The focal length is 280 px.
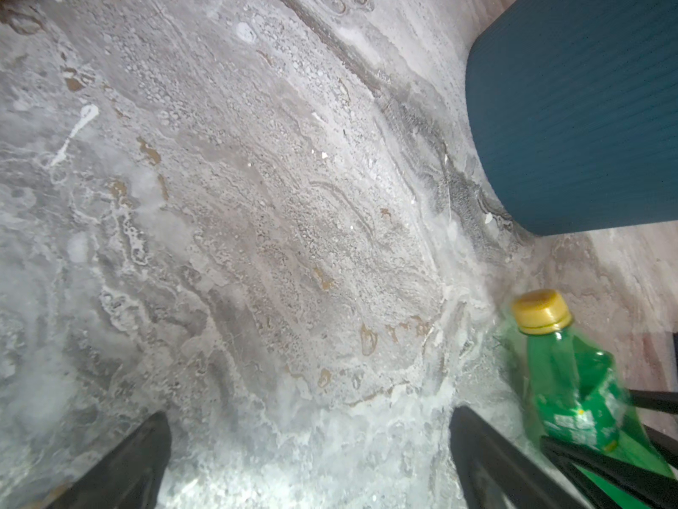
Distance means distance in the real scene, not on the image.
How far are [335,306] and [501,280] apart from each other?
164 millimetres

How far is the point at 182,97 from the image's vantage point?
0.125 m

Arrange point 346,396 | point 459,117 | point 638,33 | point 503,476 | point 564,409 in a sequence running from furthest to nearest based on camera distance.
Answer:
point 459,117 > point 564,409 > point 638,33 > point 346,396 > point 503,476

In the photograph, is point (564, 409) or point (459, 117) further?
point (459, 117)

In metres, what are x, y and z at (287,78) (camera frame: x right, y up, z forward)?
(-0.029, 0.091, 0.159)

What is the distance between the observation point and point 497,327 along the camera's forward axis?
0.237 metres

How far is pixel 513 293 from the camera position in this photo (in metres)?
0.257

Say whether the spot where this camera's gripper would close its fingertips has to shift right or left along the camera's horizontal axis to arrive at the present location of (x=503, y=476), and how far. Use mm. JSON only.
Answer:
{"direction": "right", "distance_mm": 50}

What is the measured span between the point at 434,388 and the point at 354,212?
0.118m

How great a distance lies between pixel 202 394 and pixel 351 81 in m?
0.185

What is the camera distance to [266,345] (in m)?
0.132

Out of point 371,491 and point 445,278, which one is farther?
point 445,278

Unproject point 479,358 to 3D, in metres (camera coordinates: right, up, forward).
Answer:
(0.102, -0.071, 0.219)

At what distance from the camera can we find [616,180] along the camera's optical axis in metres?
0.208

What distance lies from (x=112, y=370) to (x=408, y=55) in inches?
10.05

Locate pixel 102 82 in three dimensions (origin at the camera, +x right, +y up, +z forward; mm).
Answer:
(-96, 66, 108)

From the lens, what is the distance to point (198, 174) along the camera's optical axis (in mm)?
124

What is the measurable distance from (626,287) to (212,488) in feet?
1.718

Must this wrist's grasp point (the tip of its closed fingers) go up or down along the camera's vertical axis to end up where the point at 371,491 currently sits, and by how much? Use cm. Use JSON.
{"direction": "down", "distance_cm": 6.6}

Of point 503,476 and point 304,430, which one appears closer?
point 503,476

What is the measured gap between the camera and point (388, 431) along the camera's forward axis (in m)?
0.164

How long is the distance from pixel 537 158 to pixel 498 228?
0.056m

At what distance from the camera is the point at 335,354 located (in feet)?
0.498

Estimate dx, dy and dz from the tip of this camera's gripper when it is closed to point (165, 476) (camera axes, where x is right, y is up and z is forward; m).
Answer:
(-0.057, -0.027, 0.010)

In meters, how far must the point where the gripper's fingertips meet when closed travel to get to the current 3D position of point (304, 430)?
0.052

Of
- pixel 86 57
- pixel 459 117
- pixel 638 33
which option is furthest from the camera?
pixel 459 117

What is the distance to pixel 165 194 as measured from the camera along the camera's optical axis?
4.55 inches
